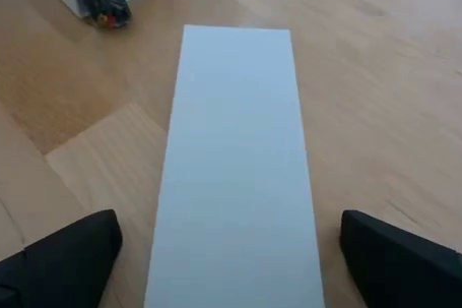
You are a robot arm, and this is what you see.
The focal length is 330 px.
Prompt: Say how far the tool tip is from the white strip located at (234, 298). In centimetres, please.
Response: 2.4 cm

